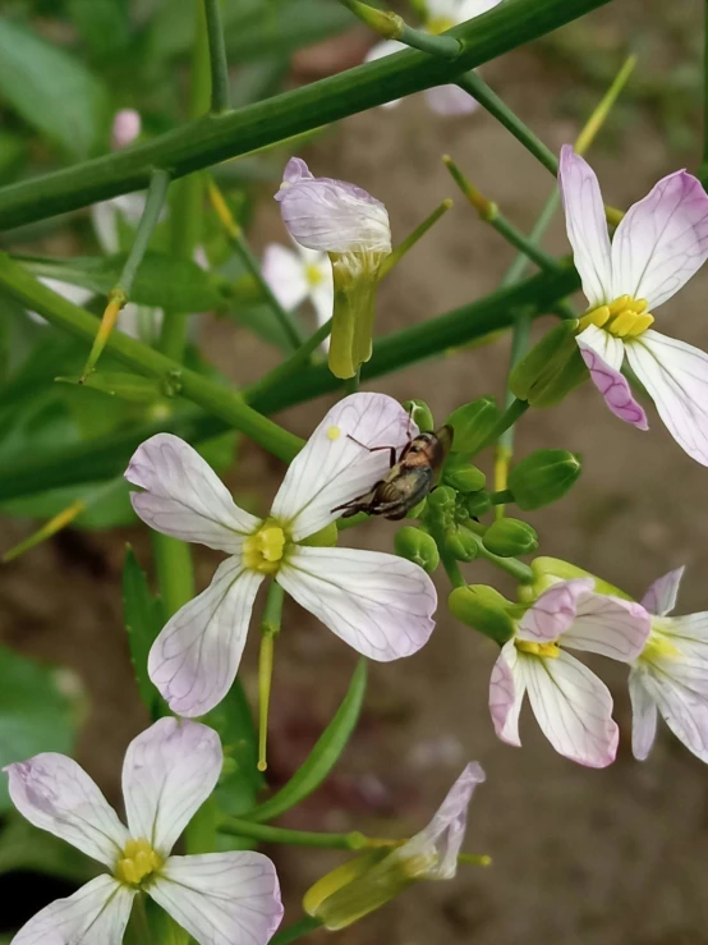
A gripper closing on the drooping flower at column 281, row 553 needs an opening of about 0.9 inches.
